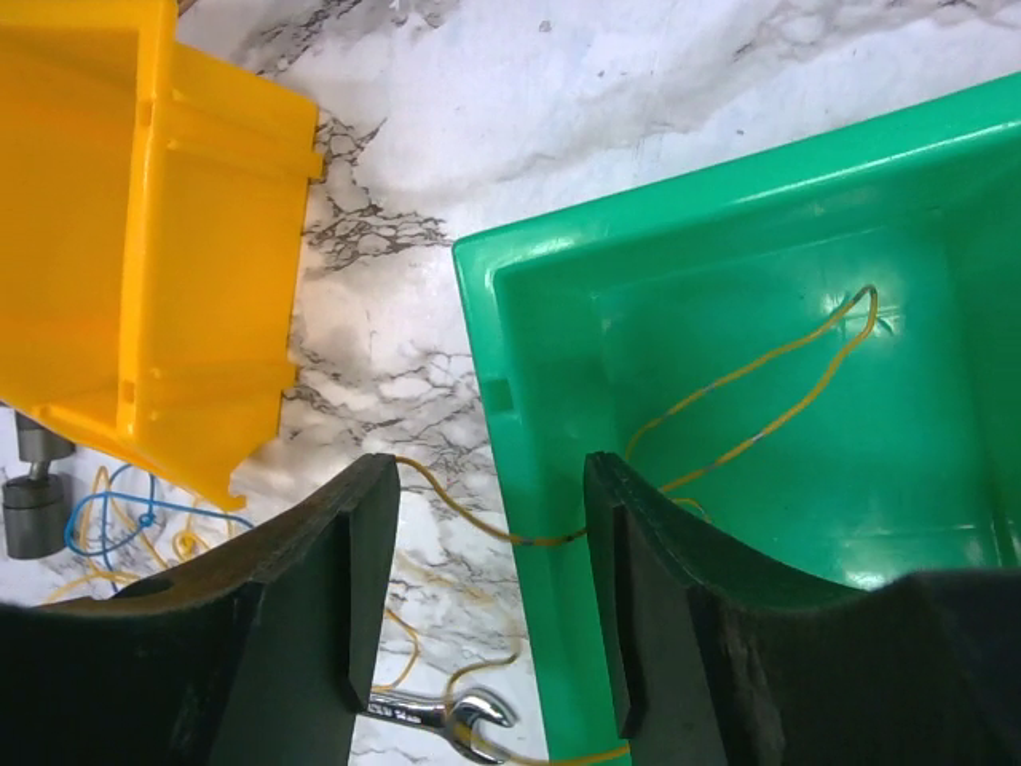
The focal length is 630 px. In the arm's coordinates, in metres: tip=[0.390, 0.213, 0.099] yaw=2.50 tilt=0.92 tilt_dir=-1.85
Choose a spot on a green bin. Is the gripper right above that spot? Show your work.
Green bin: at (718, 208)
Going straight down, the gripper lands at: (592, 434)
Offset right in the image ≈ 0.053 m
Offset up in the image ≈ 0.054 m
Image right, in the arm's axes = (cos(yaw), sin(yaw)) = (cos(2.50), sin(2.50)) = (-0.801, 0.598)
Image up, in the arm's axes = (-sin(yaw), cos(yaw)) = (-0.598, -0.801)
Move = offset right * image right + offset up * image up = 0.053 * (-0.801, 0.598) + 0.054 * (-0.598, -0.801) = (-0.075, -0.012) m
Target = tip + move = (0.390, 0.213) + (-0.075, -0.012) = (0.315, 0.201) m
Distance to move = sqrt((-0.075)^2 + (-0.012)^2) = 0.076 m
Lined up (within 0.02 m)? 0.076 >= 0.02, so no
